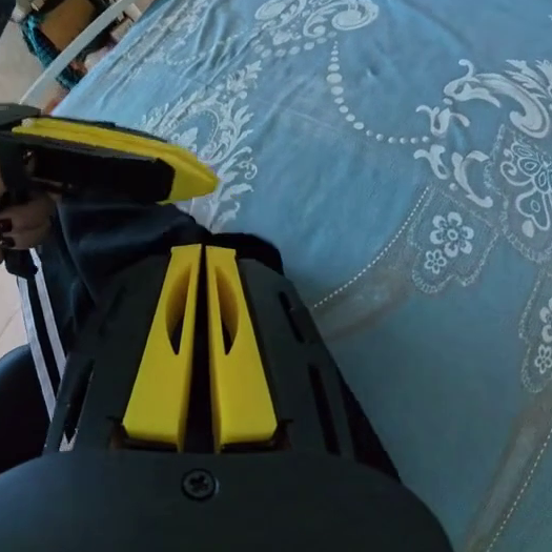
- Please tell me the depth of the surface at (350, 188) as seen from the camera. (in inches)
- 11.0 inches
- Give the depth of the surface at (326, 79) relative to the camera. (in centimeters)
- 33.6 centimeters
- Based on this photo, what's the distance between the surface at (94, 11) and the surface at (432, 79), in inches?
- 98.7 inches
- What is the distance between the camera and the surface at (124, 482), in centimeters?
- 4.2 centimeters
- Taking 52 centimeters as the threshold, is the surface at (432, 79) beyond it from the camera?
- No
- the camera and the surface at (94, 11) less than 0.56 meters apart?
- No
